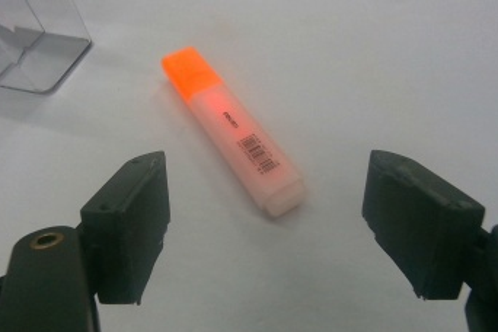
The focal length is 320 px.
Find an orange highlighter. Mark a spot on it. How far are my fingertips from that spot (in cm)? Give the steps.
Where the fingertips would meet: at (269, 193), depth ≈ 11.2 cm
Orange highlighter: at (235, 131), depth ≈ 16.0 cm
Ahead = object depth − fingertip depth = 16.0 − 11.2 = 4.8 cm
Right of the fingertips ≈ -1.3 cm
Down from the fingertips ≈ -2.8 cm
Total distance = √(ahead² + right² + down²) = √(4.8² + (-1.3)² + (-2.8)²) = 5.7 cm
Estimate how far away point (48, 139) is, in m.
0.181
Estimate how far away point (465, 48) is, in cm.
21.3
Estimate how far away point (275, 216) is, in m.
0.148
